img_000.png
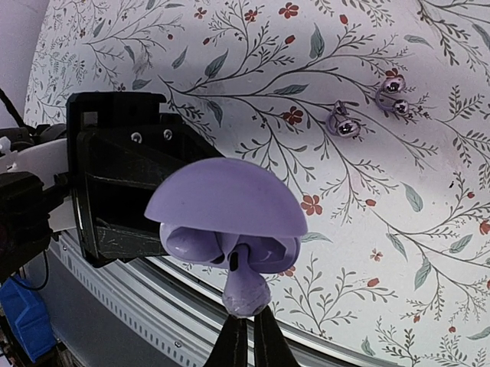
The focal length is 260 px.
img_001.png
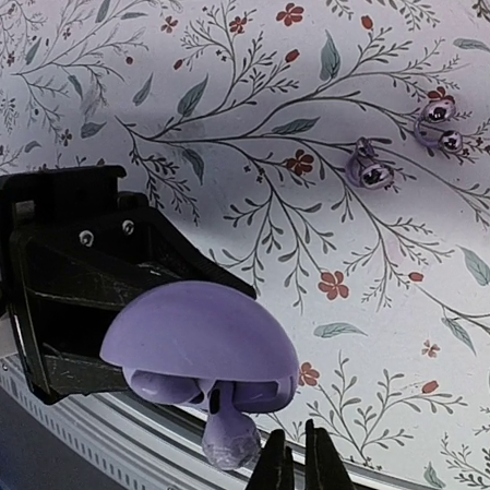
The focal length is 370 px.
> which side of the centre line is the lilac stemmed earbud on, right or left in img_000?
right
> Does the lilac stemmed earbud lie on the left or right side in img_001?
right
